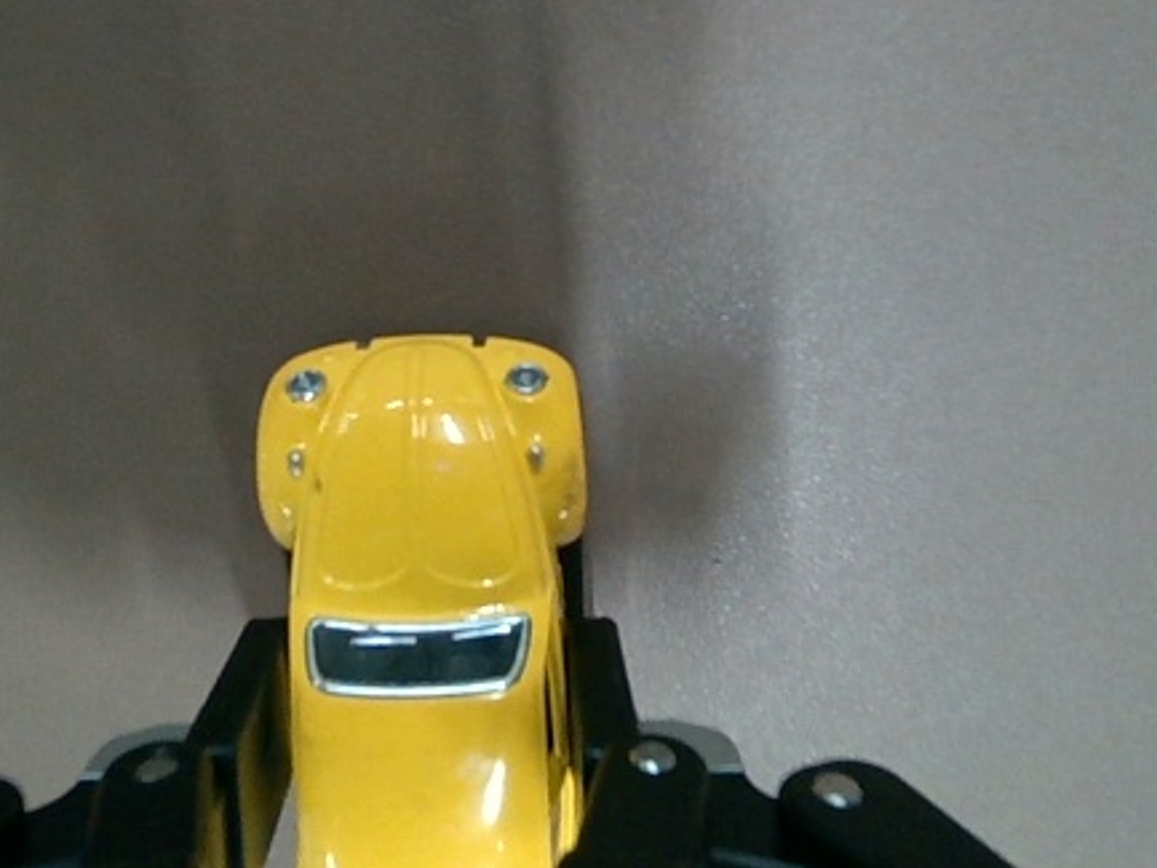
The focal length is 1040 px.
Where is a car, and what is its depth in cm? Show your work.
Location: (420, 658)
Opposite edges: (289, 630), (565, 630)
Span in pixels = 565 − 289 = 276 px
Physical span ≈ 3.4 cm
Depth = focal length × physical span ÷ span in pixels = 1040 × 3.4 ÷ 276 = 12.8 cm
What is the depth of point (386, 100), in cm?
15.2
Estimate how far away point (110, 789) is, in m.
0.111
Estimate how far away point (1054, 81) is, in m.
0.148
